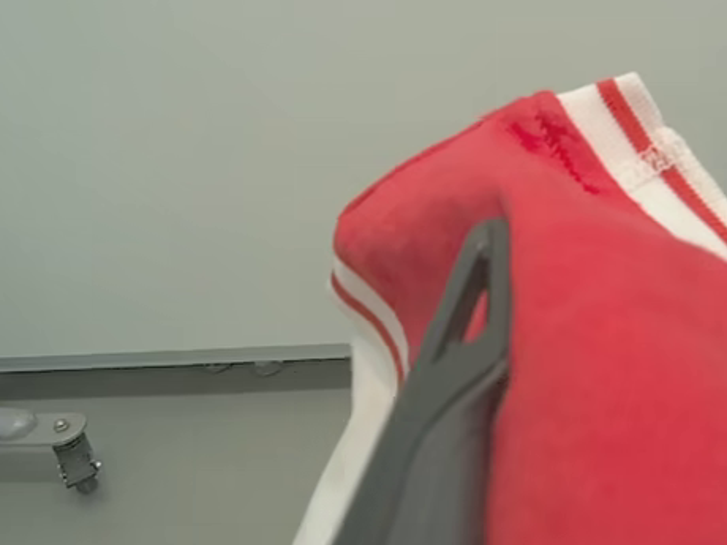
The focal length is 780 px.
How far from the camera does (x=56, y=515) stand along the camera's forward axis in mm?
914

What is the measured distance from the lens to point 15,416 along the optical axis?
92.8cm

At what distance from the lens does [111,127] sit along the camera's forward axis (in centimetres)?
85.9

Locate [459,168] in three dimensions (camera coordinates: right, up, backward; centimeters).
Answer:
(1.7, 1.8, -13.5)

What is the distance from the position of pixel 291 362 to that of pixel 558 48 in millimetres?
563

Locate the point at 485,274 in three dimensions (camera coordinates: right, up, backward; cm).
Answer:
(1.5, 0.0, -9.3)

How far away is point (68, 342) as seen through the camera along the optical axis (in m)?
1.019

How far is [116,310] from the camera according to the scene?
0.983 meters

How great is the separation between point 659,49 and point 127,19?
1.731 feet

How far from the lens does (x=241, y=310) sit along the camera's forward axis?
949 mm

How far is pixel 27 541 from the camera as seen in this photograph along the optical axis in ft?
2.922

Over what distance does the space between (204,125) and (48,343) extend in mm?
372

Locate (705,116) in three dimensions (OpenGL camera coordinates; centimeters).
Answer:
(33.9, 15.3, -72.0)

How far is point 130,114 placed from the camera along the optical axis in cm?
84.6

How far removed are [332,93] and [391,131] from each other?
0.070 m

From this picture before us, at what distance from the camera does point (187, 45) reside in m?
0.795

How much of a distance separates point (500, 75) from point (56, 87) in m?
0.462

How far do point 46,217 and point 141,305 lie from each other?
14.4cm
